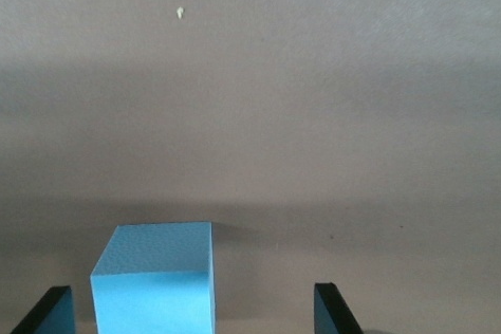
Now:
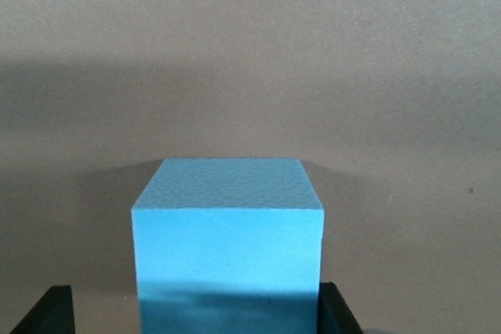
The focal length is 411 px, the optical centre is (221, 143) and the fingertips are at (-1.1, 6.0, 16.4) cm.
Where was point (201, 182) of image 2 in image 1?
[138, 247]
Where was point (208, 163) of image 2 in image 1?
[146, 229]
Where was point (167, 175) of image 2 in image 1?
[116, 244]
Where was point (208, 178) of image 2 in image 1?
[144, 242]
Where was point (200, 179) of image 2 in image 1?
[137, 246]
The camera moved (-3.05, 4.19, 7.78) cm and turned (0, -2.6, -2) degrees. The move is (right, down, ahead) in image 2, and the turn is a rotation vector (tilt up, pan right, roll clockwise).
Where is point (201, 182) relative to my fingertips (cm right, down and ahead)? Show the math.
In image 1: (138, 247)
Lens distortion: small
Without the rotation = (138, 247) rotated by (0, 2.6, 2) degrees = (154, 244)
Disparity in y = 244 - 182 = 62 px
Pixels from centre = 244 - 143 = 101 px
Depth = (focal length * move down - pixels from centre * move ahead) / disparity = (411 * 4.19 - 101 * 7.78) / 62 = (1722.09 - 785.78) / 62 = 936.31 / 62 = 15.1 cm
Right of the camera = (x - centre x) * depth / focal length = (201 - 221) * 15.1 / 411 = -0.7 cm
Down from the camera = (y - centre y) * depth / focal length = (182 - 143) * 15.1 / 411 = 1.4 cm
Offset = (right, down, depth) - fingertips = (-0.7, 1.4, 15.1) - (-1.1, 6.0, 16.4) = (0.4, -4.6, -1.3) cm
Between the fingers? no
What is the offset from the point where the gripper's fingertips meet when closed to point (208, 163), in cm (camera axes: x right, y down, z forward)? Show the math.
In image 1: (146, 229)
Lens distortion: small
Without the rotation = (146, 229) rotated by (0, 2.6, 2) degrees = (162, 226)
Disparity in y = 226 - 163 = 63 px
Pixels from centre = 226 - 143 = 83 px
Depth = (focal length * move down - pixels from centre * move ahead) / disparity = (411 * 4.19 - 83 * 7.78) / 63 = (1722.09 - 645.74) / 63 = 1076.35 / 63 = 17.1 cm
Right of the camera = (x - centre x) * depth / focal length = (208 - 221) * 17.1 / 411 = -0.5 cm
Down from the camera = (y - centre y) * depth / focal length = (163 - 143) * 17.1 / 411 = 0.8 cm
Offset = (right, down, depth) - fingertips = (-0.5, 0.8, 17.1) - (-1.1, 6.0, 16.4) = (0.6, -5.2, 0.7) cm
Between the fingers? no
